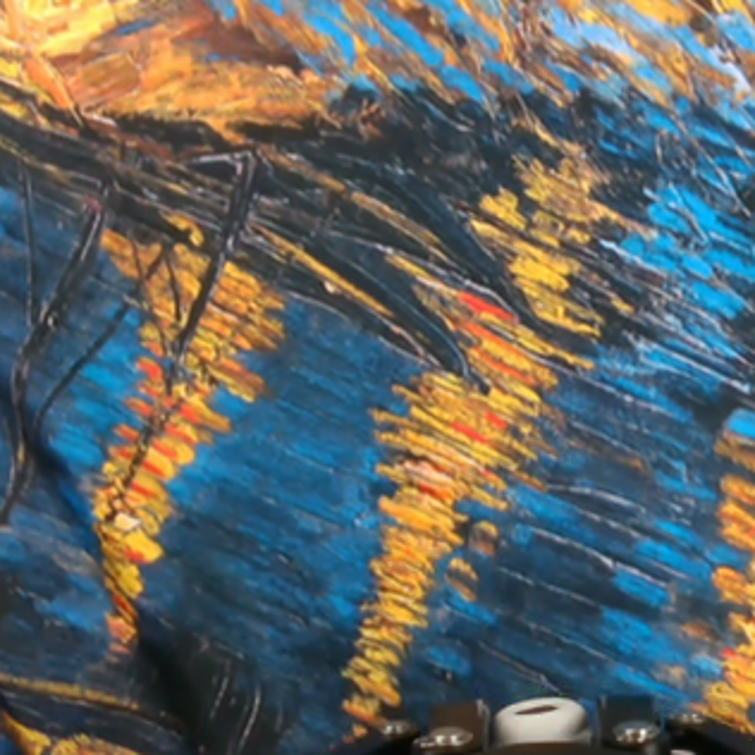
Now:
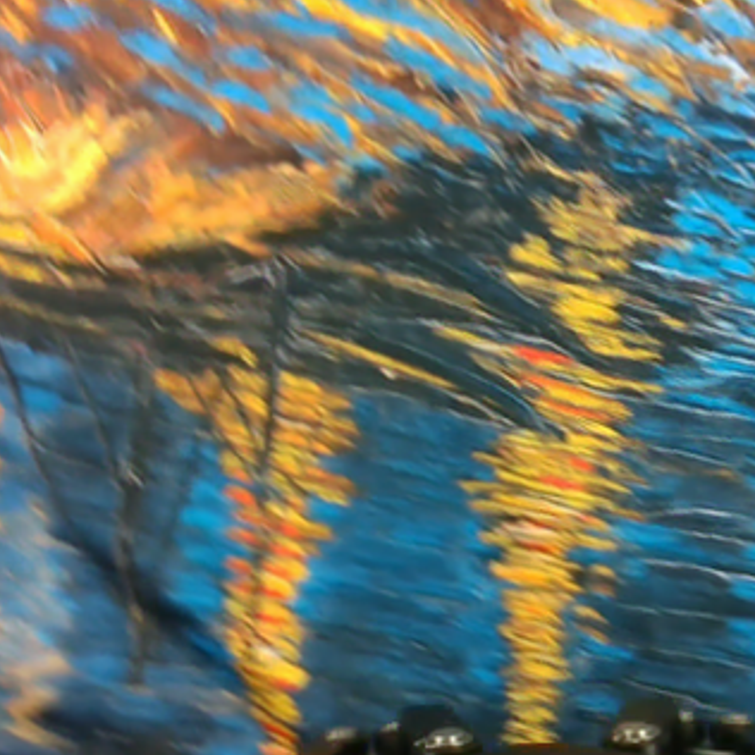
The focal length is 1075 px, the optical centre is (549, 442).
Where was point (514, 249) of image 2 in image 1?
[485, 199]
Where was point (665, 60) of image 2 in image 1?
[674, 56]
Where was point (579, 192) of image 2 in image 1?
[561, 160]
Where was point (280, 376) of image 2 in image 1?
[223, 264]
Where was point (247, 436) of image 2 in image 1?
[173, 312]
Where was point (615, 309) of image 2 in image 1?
[567, 279]
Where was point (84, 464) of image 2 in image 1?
[5, 295]
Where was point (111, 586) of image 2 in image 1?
[5, 422]
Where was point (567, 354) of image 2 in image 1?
[510, 311]
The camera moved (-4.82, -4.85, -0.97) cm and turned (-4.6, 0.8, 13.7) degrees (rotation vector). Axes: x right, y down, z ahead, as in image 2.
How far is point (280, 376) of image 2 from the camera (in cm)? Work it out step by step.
Match in image 1: (223, 264)
Lens distortion: small
Without the rotation = (223, 264) rotated by (4.6, -0.8, -13.7) degrees = (158, 260)
Shift in x = 158 − 280 = -122 px
Pixels from centre = 158 − 549 = -391 px
Depth = (focal length × move right − pixels from centre × move ahead) ÷ shift = (1075 × (-4.82) − (-391) × (-0.97)) ÷ (-122) = (-5181.5 − 379.27) ÷ (-122) = -5560.77 ÷ (-122) = 45.6 cm
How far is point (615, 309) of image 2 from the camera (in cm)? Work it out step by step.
Match in image 1: (567, 279)
Lens distortion: small
Without the rotation = (567, 279) rotated by (4.6, -0.8, -13.7) degrees = (502, 192)
Shift in y = 192 − 309 = -117 px
Pixels from centre = 192 − 442 = -250 px
Depth = (focal length × move down − pixels from centre × move ahead) ÷ shift = (1075 × (-4.85) − (-250) × (-0.97)) ÷ (-117) = (-5213.75 − 242.5) ÷ (-117) = -5456.25 ÷ (-117) = 46.6 cm
